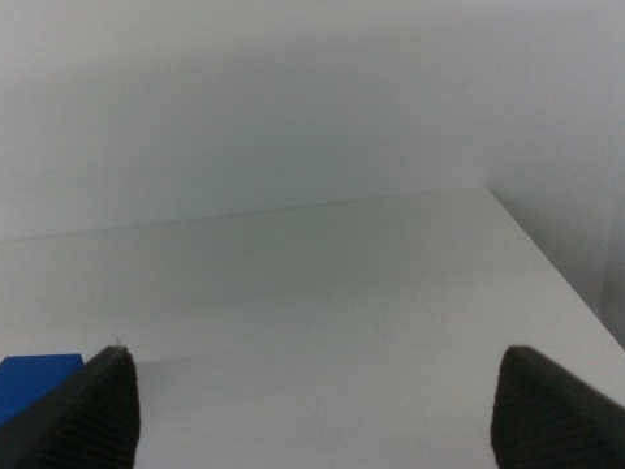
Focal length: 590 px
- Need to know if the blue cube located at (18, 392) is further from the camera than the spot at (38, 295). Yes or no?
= no
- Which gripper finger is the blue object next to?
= The blue object is next to the left gripper finger.
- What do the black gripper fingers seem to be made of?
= Dark plastic or rubber
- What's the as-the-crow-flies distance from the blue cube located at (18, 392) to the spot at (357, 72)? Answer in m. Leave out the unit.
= 0.420
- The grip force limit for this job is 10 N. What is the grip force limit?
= 10 N
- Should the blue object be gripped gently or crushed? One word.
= Gently
